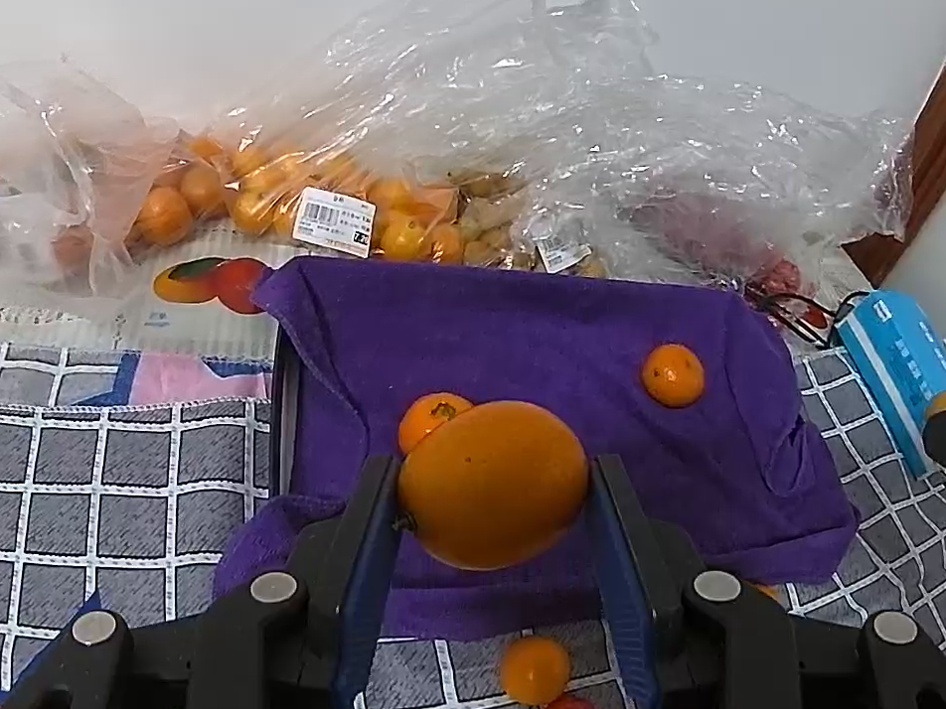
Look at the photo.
The large orange seen at (494,485) narrower than 1 cm? True or false?
False.
Is the purple towel seen at (731,467) supposed to come closer to the camera or go farther from the camera to get to the large orange seen at (494,485)?
Closer.
On the image's horizontal axis, does the large orange seen at (494,485) fall left or right of the purple towel seen at (731,467)?
Left.
